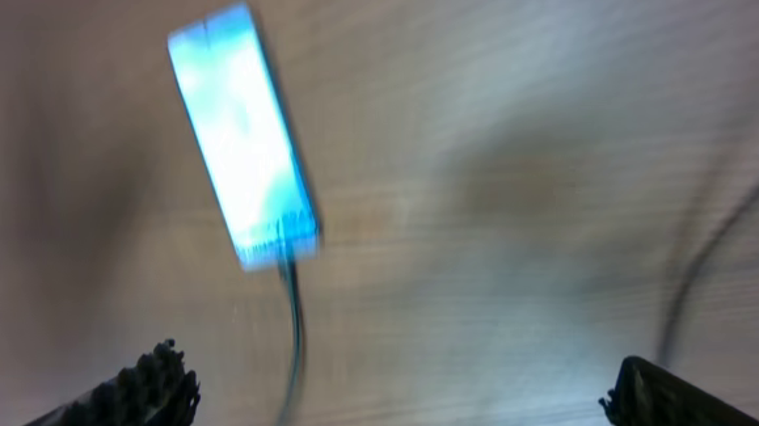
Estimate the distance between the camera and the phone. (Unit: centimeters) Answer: 30.5 cm
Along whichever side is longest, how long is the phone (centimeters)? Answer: 18.6 cm
